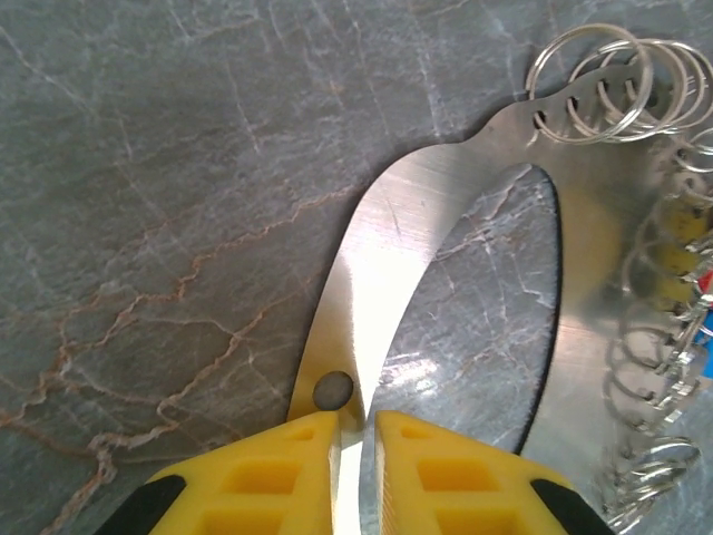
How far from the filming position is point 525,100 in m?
0.10

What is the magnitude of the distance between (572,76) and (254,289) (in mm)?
87

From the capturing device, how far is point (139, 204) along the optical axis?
7.2 cm

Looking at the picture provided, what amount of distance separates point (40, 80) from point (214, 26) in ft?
0.09

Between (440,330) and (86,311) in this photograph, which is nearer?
(86,311)

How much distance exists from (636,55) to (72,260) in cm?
13.1

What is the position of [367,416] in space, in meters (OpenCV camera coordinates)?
(0.004, 0.033, 0.098)

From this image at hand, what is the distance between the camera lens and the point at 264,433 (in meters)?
0.08

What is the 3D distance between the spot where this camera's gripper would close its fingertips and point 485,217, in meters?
0.06

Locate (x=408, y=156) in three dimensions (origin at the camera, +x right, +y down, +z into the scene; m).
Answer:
(0.012, -0.023, 0.089)

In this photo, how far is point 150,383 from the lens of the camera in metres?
0.08

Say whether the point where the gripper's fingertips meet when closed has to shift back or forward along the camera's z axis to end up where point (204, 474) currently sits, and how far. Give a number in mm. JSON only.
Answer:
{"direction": "back", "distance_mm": 28}

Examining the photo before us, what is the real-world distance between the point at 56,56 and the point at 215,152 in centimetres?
2.5

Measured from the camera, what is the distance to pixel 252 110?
76mm

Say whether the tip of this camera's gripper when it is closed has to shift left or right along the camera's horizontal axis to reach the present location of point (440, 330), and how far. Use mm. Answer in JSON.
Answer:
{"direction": "right", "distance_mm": 20}

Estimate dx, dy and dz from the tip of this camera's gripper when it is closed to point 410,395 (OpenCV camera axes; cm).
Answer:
(1.3, -0.5, 0.9)

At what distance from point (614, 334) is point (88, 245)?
0.439 ft

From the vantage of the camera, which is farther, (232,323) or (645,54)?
(645,54)

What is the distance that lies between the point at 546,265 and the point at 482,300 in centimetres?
2.1

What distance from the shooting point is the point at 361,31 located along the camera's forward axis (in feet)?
0.26

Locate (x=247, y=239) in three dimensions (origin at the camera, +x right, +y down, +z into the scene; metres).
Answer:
(-0.019, -0.005, 0.080)

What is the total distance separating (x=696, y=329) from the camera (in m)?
0.13

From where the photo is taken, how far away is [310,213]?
8.4 cm

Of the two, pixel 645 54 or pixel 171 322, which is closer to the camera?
pixel 171 322

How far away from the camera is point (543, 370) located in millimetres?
118
